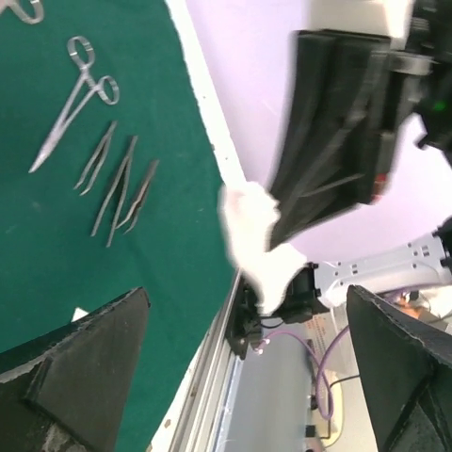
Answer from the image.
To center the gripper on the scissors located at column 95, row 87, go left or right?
Left.
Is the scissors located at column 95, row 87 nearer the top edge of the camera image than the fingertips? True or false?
True.
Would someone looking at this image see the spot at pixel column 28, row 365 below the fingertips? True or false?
True.
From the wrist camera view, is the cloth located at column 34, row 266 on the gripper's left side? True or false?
True.
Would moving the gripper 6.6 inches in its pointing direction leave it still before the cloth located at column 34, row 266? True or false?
False.
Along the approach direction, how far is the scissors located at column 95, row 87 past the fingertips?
0.268 meters.
